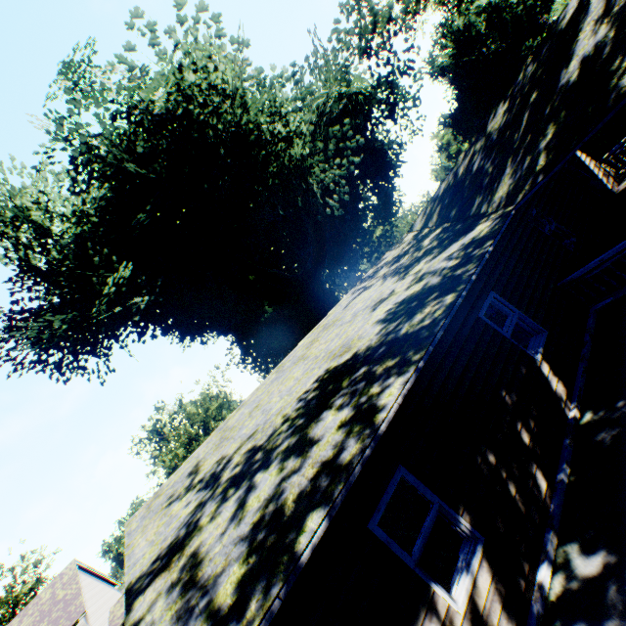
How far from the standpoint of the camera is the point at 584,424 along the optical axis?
612 centimetres

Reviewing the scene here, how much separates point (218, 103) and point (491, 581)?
1705 centimetres

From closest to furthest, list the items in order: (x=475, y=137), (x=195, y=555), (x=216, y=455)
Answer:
(x=195, y=555)
(x=216, y=455)
(x=475, y=137)

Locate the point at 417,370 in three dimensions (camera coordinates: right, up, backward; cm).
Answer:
(149, -82, -449)

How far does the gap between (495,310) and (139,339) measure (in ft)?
60.6

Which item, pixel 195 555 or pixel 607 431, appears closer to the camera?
pixel 195 555

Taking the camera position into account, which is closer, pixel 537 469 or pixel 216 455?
pixel 537 469

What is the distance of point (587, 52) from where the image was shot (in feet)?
22.9

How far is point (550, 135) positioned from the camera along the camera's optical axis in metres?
7.12

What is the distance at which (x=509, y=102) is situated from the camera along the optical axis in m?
10.0

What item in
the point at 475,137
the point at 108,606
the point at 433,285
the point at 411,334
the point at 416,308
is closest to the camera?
the point at 411,334

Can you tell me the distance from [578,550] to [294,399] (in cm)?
506

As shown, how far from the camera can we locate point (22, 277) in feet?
52.4

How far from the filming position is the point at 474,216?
930cm

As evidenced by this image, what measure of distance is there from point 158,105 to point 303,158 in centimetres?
681

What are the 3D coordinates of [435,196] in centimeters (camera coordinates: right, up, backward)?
(539, 513, -1374)

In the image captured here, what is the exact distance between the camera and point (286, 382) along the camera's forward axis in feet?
27.1

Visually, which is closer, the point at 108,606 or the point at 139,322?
the point at 139,322

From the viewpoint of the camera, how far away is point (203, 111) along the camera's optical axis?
1331cm

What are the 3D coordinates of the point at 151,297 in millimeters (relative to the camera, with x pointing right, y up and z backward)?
(-7398, 693, -14305)

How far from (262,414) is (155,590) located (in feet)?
11.8

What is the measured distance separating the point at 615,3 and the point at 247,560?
12.2 metres

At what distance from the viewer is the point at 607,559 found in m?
4.23
